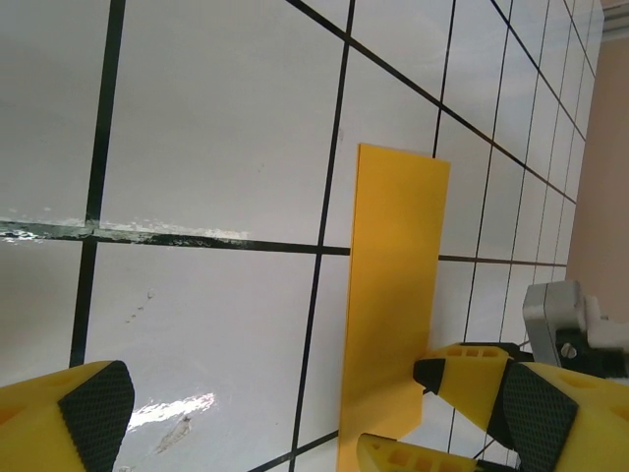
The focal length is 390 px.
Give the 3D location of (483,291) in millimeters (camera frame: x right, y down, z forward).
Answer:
(155, 48, 353)

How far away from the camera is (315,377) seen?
193mm

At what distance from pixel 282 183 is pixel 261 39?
0.182 feet

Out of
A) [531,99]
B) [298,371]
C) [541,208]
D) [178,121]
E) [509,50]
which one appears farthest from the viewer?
[541,208]

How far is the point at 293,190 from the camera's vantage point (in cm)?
16.8

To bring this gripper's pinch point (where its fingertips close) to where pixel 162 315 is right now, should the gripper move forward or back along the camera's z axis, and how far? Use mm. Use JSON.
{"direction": "forward", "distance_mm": 37}

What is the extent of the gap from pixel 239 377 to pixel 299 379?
0.122 feet

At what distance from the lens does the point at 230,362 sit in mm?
154

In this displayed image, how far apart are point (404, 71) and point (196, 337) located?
7.05 inches

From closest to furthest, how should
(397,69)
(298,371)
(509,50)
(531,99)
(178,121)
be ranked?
(178,121) < (298,371) < (397,69) < (509,50) < (531,99)

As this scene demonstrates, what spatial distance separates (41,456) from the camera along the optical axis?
0.066 metres

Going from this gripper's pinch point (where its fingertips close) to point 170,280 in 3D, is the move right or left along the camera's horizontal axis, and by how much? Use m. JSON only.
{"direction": "left", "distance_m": 0.050}

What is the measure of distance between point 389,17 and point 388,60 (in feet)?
0.071

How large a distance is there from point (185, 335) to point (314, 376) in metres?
0.080

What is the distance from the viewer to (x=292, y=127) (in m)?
0.164

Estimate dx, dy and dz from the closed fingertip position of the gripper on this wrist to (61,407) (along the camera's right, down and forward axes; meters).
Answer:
(-0.047, -0.003, -0.023)

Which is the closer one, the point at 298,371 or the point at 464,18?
the point at 298,371

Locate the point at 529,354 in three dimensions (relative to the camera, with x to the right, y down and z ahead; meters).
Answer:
(0.136, 0.073, 0.243)

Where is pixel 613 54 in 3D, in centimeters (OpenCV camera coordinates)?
(51.0, -31.1, 65.3)

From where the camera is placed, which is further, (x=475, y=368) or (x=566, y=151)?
(x=566, y=151)

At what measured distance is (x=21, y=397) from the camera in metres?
0.072

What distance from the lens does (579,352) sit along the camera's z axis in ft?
0.610

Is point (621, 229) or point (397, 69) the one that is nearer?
point (397, 69)

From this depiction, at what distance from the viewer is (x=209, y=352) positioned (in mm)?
146

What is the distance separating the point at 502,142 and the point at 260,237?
0.921ft

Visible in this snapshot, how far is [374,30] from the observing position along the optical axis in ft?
0.642

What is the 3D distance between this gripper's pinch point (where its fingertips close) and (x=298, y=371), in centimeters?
9.5
